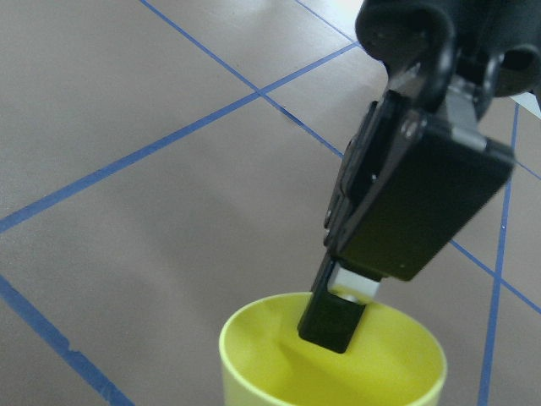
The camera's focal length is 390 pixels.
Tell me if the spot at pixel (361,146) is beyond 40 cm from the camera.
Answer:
No.
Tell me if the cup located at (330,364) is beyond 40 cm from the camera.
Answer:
No.
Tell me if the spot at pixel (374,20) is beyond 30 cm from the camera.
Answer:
No.
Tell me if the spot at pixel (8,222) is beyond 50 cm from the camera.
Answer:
No.
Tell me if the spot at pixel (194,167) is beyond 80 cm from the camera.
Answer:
No.
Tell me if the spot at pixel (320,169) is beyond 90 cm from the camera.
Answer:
No.
